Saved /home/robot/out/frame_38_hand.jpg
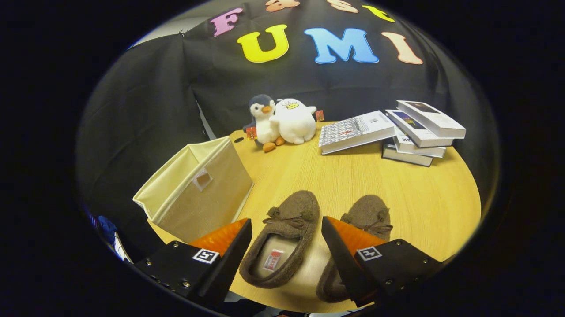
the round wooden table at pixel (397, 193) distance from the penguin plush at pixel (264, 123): 19.4 inches.
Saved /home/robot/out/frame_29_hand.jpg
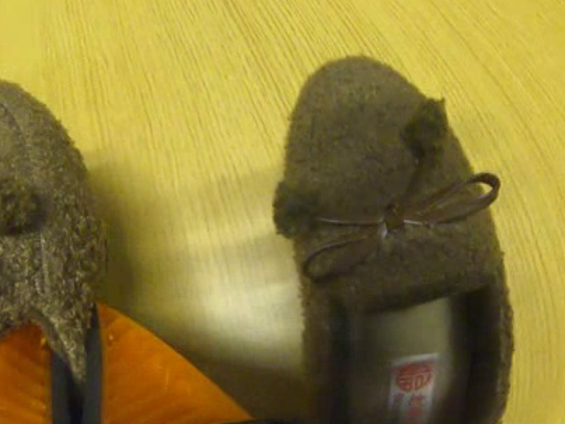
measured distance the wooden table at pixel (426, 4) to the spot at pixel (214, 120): 6.9 inches.
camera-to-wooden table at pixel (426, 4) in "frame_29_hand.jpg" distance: 11.0 inches.
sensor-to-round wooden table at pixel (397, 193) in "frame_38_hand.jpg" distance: 10.0 inches.
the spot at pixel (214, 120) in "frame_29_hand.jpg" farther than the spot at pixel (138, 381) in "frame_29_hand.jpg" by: 6.6 inches.
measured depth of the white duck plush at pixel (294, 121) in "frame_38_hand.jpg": 19.3 inches.
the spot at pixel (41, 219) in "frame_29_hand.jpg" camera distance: 4.9 inches.
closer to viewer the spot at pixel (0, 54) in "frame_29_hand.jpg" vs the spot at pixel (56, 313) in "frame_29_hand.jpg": The spot at pixel (56, 313) in "frame_29_hand.jpg".
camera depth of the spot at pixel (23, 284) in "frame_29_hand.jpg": 4.6 inches.
